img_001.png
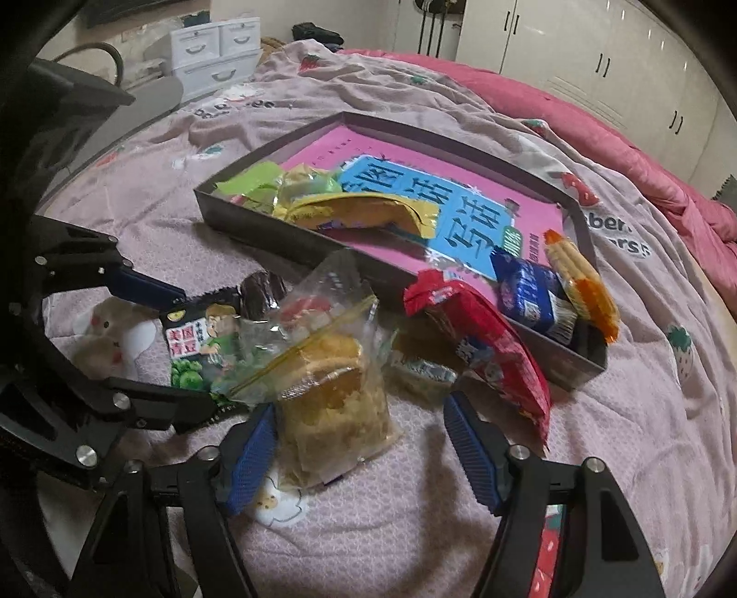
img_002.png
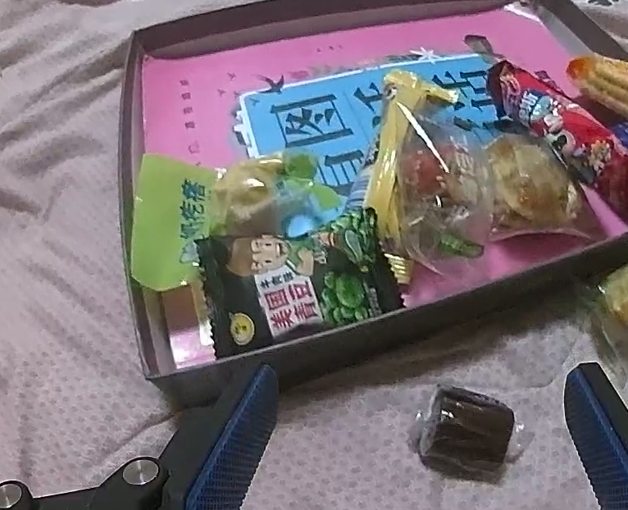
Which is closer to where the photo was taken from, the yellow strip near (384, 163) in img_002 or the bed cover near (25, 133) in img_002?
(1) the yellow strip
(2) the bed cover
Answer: (1)
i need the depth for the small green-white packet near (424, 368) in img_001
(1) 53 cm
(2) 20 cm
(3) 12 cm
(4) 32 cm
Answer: (3)
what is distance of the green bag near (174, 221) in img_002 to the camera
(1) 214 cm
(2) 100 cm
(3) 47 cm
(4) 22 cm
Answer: (4)
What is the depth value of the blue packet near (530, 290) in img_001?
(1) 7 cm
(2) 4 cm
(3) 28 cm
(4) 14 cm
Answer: (4)
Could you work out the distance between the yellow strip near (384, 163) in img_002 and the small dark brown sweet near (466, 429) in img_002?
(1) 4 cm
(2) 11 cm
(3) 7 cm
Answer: (2)
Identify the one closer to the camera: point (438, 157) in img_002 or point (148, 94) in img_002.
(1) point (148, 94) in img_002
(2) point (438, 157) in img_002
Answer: (2)
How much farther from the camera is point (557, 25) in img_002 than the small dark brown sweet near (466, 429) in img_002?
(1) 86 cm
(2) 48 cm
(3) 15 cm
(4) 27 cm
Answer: (3)
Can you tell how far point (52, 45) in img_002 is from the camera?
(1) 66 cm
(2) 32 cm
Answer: (2)
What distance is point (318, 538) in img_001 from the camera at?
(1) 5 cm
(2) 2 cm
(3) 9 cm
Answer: (3)
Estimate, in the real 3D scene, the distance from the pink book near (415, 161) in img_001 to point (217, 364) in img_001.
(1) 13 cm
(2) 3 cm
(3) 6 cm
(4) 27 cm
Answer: (4)
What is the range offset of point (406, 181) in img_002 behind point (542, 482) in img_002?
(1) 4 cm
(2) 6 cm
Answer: (1)
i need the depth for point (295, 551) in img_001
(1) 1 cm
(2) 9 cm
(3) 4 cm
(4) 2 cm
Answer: (2)
